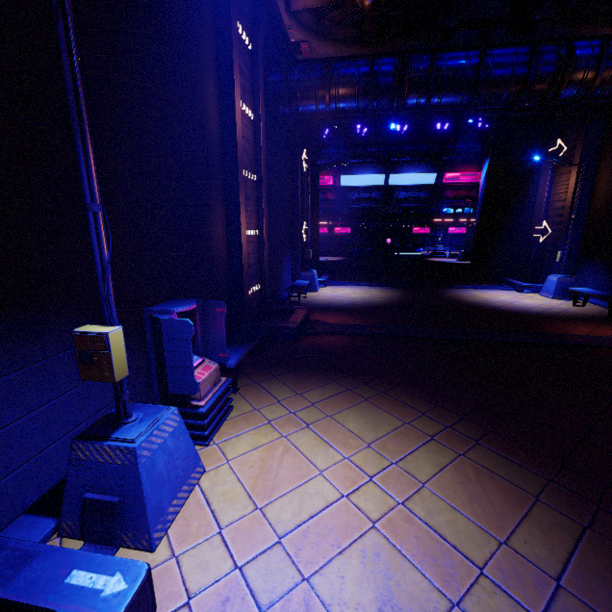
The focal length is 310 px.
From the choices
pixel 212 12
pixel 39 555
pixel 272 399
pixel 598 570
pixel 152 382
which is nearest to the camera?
pixel 39 555

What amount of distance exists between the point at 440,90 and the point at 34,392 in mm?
13349

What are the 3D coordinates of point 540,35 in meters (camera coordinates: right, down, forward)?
(6.47, -7.47, 8.49)

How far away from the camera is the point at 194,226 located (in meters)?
6.49

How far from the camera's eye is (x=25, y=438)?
10.6 ft

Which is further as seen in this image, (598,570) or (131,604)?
(598,570)

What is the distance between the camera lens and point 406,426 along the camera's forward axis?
485 centimetres

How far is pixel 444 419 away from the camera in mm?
5046

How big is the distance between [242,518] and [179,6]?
830 centimetres

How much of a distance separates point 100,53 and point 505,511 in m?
7.39

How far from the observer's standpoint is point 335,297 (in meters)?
14.2

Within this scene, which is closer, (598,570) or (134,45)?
(598,570)

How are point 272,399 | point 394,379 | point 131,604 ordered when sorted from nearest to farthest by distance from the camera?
1. point 131,604
2. point 272,399
3. point 394,379

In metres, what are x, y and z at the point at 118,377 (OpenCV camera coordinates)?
(-1.75, 0.67, 2.89)

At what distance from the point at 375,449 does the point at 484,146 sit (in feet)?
113

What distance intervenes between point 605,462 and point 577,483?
76 cm

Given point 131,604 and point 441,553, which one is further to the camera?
point 441,553

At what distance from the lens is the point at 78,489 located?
9.95 ft

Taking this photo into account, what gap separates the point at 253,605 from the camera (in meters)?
2.53

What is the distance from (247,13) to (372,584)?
1199 centimetres

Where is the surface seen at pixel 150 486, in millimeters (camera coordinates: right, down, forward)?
(-1522, 1769, 3018)

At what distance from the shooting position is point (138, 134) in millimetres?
4724

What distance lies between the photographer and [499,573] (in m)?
2.77
